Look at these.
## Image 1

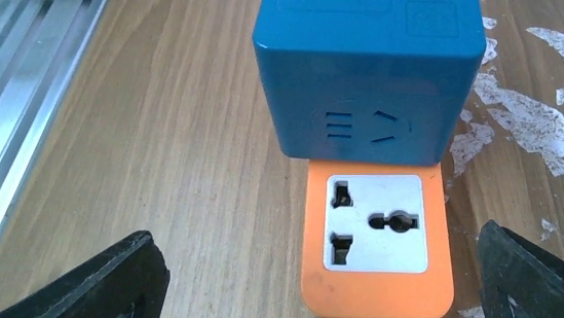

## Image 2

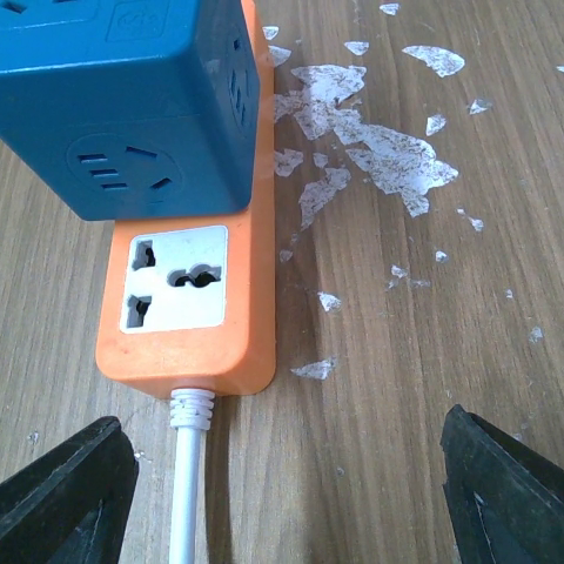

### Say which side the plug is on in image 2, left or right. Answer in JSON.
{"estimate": "left"}

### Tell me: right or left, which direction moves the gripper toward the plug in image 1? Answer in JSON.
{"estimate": "right"}

